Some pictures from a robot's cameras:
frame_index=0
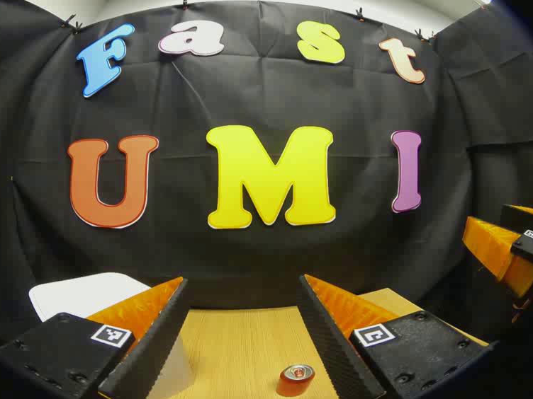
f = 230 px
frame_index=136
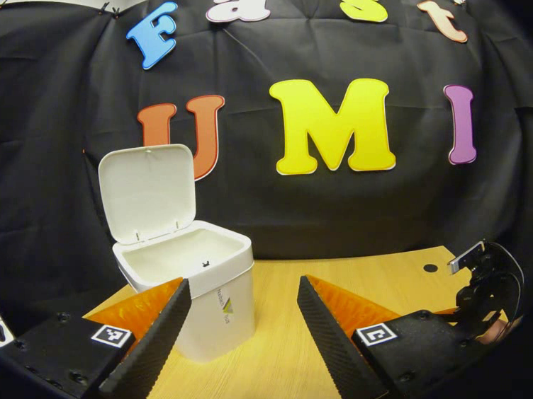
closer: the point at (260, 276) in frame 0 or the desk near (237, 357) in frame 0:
The desk near (237, 357) in frame 0.
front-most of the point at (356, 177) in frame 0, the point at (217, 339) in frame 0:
The point at (217, 339) in frame 0.
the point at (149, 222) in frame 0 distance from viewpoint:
55.5 centimeters.
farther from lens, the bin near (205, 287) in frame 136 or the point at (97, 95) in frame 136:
The point at (97, 95) in frame 136.
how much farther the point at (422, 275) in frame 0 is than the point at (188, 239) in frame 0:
11.1 centimeters.
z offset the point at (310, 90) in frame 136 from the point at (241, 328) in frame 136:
16.9 centimeters.
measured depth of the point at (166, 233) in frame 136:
41.9 centimeters.
